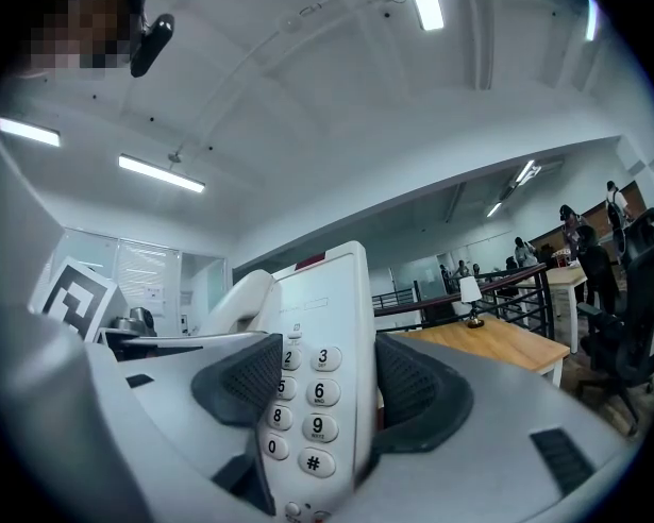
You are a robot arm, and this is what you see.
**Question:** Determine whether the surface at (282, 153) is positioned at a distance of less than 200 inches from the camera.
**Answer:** Yes

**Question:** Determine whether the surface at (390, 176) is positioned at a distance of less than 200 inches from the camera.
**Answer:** Yes

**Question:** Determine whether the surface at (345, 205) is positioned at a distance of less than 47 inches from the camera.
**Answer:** No

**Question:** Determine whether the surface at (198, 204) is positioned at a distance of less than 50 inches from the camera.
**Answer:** No

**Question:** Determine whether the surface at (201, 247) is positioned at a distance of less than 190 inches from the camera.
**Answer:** Yes

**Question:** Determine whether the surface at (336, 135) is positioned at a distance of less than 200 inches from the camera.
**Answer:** Yes

